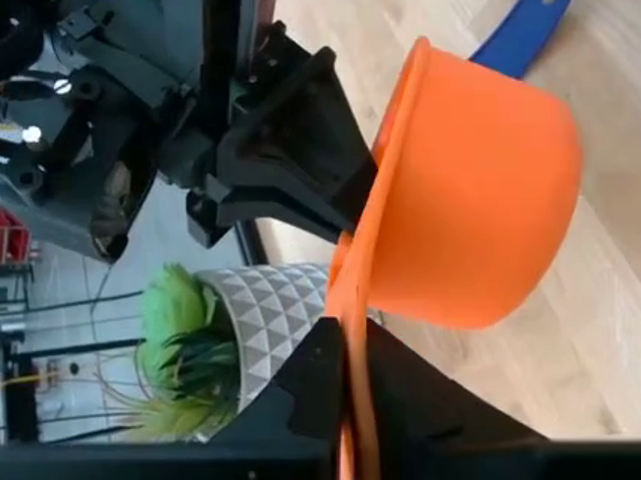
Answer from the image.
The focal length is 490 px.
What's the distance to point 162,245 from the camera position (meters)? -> 3.303 m
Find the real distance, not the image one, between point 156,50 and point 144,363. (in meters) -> 0.229 m
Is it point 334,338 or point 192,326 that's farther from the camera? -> point 192,326
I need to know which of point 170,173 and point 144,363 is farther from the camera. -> point 144,363
